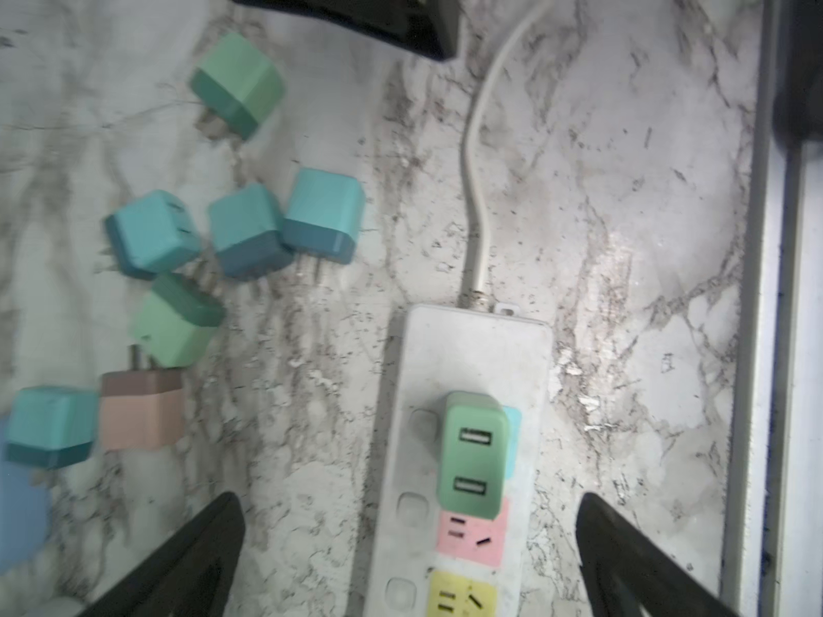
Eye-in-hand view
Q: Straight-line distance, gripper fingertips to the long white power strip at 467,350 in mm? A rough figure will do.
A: 102 mm.
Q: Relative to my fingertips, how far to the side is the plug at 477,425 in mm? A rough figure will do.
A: Right by 30 mm.
